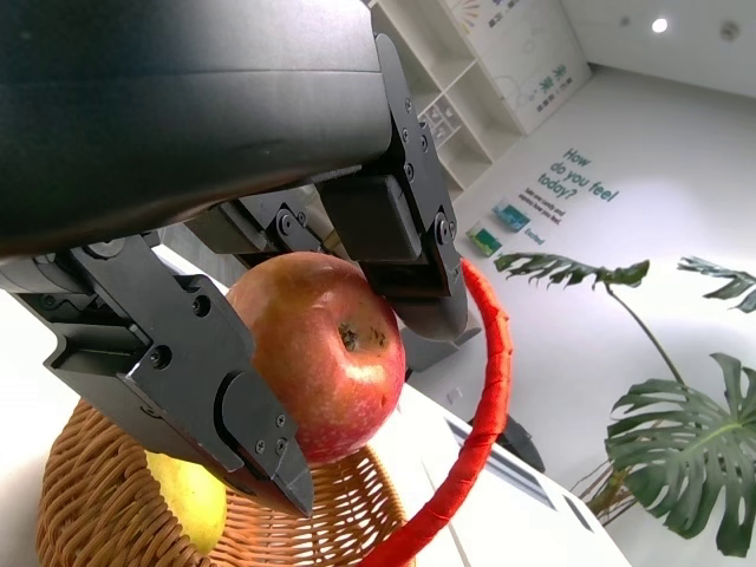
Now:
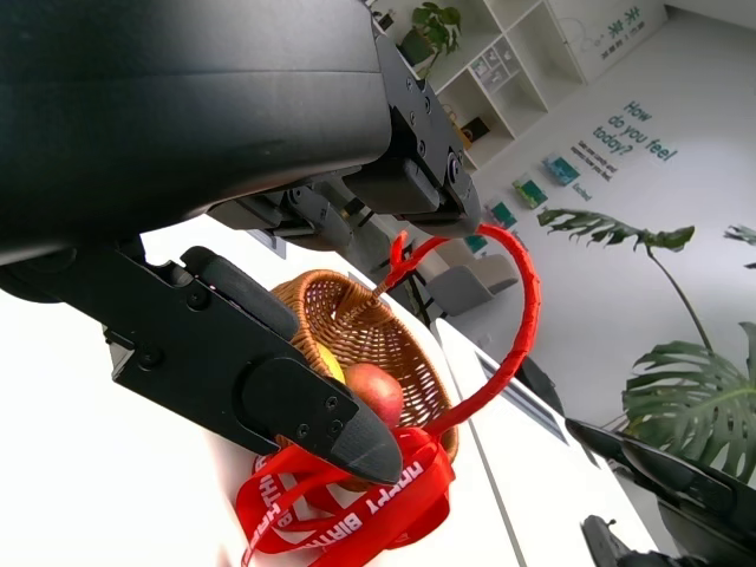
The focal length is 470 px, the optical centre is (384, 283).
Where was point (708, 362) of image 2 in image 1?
[684, 398]
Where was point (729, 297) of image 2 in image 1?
[689, 328]
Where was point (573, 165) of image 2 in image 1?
[523, 212]
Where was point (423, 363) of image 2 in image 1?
[367, 457]
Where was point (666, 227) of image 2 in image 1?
[621, 263]
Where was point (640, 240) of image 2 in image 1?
[599, 278]
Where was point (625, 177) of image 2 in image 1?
[573, 220]
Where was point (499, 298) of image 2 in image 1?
[464, 348]
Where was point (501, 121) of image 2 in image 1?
[449, 173]
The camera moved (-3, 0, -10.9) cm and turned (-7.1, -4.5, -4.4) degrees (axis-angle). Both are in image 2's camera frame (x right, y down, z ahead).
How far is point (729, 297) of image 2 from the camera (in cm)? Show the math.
Match in image 1: (689, 328)
Lens distortion: small
Without the rotation = (689, 328) rotated by (7.1, 4.5, 4.4) degrees = (739, 296)
Shift in x = 739 - 729 = 10 px
Pixels from centre = 739 - 384 = 355 px
Depth = (focal length · move right - pixels from centre · move ahead) / shift = (470 · (-3) - 355 · (-10.9)) / 10 = (-1410 - (-3869.5)) / 10 = 2459.5 / 10 = 245.9 cm
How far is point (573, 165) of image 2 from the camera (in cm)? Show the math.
Match in image 1: (523, 212)
Lens distortion: small
Without the rotation = (523, 212) rotated by (7.1, 4.5, 4.4) degrees = (576, 161)
Shift in y = 161 - 165 = -4 px, too small to triangulate
Estimated depth ≈ 351.4 cm
